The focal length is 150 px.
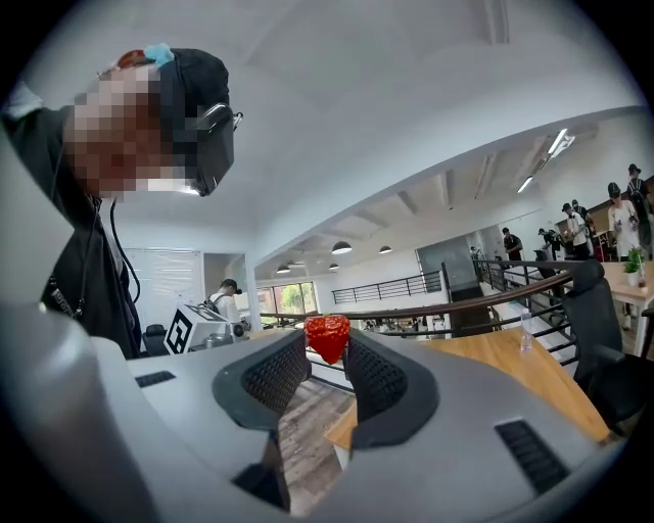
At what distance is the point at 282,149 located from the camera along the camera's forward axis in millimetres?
2059

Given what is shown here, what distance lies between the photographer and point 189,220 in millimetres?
2164

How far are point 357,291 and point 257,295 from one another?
5.133 m

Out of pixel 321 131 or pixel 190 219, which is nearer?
pixel 321 131

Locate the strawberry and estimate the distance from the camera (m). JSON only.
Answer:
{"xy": [329, 334], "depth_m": 0.107}

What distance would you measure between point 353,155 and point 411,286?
556.7 centimetres

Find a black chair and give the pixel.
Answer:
(603, 316)

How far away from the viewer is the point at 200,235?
227.2cm

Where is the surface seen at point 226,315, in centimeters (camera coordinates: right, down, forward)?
(-90.9, 50.3, 121.2)

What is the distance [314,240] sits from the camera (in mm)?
5663

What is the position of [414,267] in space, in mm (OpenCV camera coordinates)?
(3356, 306, 5560)

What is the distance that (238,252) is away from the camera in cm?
267.8

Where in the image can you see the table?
(512, 367)

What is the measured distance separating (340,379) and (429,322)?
16.103 feet

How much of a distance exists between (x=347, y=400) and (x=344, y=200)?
2.046 meters

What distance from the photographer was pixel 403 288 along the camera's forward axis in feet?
19.002

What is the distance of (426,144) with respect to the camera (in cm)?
94.3

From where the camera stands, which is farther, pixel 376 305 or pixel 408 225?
pixel 376 305

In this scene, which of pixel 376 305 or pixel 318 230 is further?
pixel 376 305

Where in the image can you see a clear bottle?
[527,331]

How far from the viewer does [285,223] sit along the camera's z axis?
223.0 centimetres
